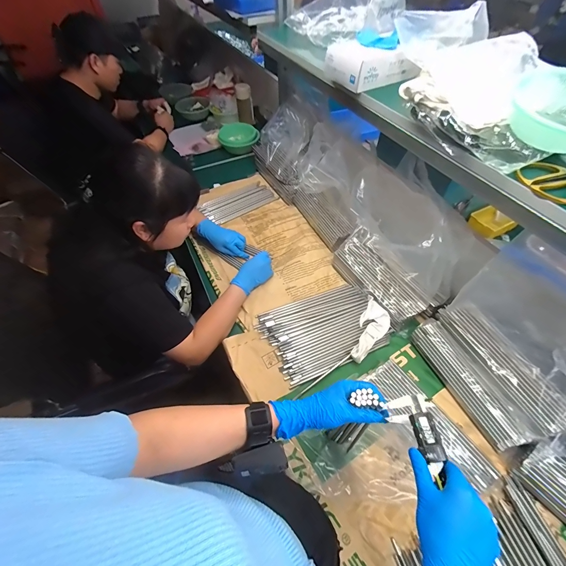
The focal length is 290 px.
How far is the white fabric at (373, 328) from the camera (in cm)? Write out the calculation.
Edges: (382, 307), (355, 361)
True size ≈ 15.2 cm
Size in the image = √((382 - 355)² + (361 - 307)²) = 60 px
Distance = focal length · true size / size in the image = 290 · 15.2 / 60 = 73.5 cm
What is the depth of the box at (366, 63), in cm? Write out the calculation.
Edges: (325, 57), (419, 73)
True size ≈ 21.7 cm
Size in the image = √((419 - 325)² + (73 - 57)²) = 95 px
Distance = focal length · true size / size in the image = 290 · 21.7 / 95 = 66.2 cm
